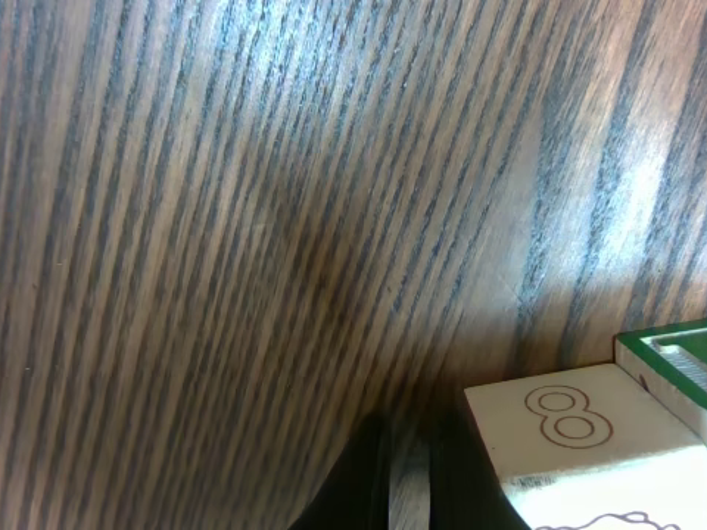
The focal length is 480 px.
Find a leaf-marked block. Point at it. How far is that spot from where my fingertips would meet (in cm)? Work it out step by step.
Where the fingertips would meet: pixel (393, 435), depth ≈ 9.5 cm
Leaf-marked block: pixel (604, 468), depth ≈ 6.7 cm
Ahead = object depth - fingertip depth = 6.7 - 9.5 = -2.8 cm
Right of the fingertips ≈ 3.0 cm
Down from the fingertips ≈ -0.5 cm
Total distance = √(ahead² + right² + down²) = √((-2.8)² + 3.0² + (-0.5)²) = 4.1 cm
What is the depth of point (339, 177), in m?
0.083
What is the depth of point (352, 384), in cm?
9.3
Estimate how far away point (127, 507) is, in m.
0.097
